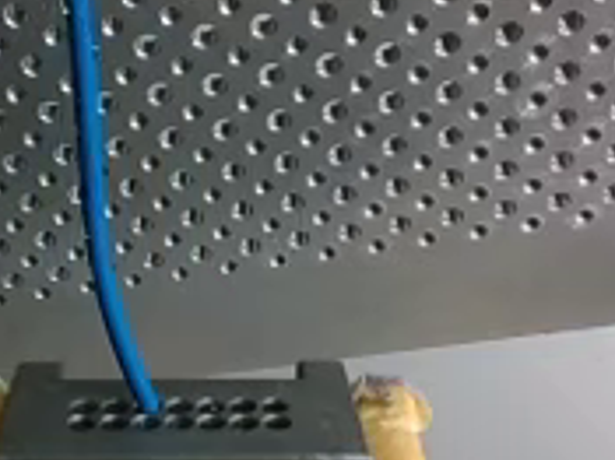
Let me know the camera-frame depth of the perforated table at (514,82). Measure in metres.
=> around 0.388 metres
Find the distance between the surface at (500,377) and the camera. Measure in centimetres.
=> around 50.3 centimetres
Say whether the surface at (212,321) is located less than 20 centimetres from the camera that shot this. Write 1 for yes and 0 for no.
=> 0
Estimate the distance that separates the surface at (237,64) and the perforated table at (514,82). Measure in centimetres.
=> around 9.9 centimetres
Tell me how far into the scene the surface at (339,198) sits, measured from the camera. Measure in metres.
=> around 0.416 metres
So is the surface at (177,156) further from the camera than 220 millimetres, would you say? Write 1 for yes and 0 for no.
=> 1
